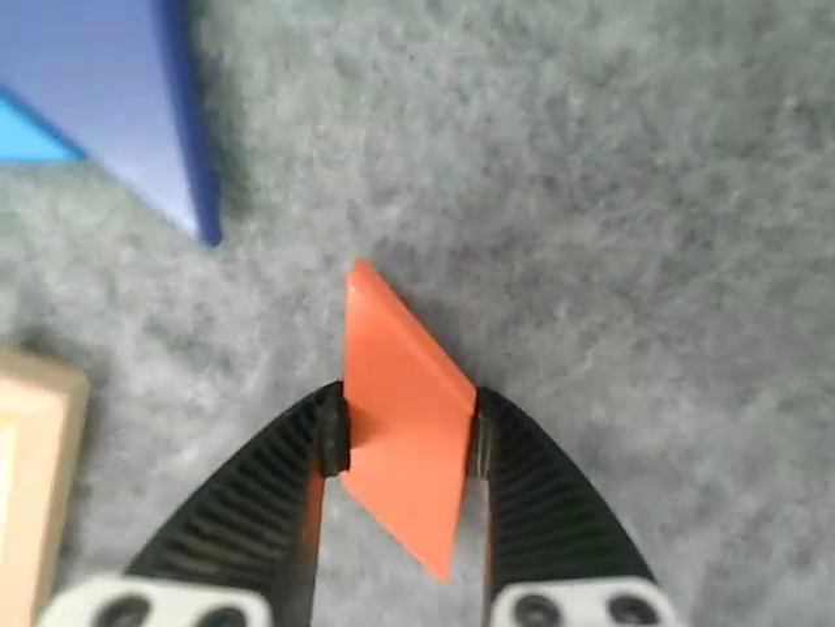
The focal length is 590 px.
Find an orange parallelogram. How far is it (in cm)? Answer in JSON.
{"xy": [410, 397], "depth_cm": 11.5}
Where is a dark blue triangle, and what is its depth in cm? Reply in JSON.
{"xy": [99, 68], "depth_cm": 8.9}
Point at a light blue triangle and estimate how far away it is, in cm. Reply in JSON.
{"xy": [28, 140], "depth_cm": 9.3}
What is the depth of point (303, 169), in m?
0.104
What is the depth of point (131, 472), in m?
0.138
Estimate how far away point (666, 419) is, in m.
0.128
